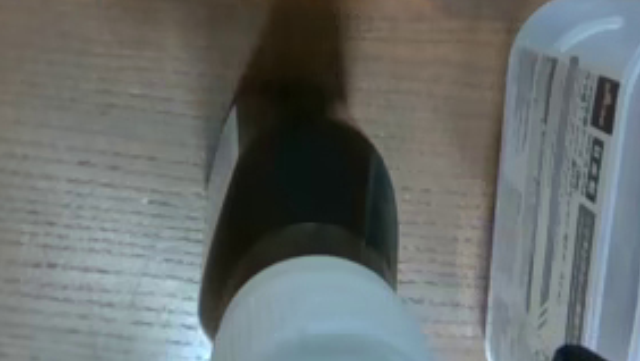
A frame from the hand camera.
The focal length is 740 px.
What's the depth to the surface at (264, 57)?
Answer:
around 18.9 centimetres
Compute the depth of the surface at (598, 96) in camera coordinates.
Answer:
around 14.2 centimetres
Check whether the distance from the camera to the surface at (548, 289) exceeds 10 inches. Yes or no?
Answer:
no
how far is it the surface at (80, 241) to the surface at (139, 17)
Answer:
around 6.4 centimetres
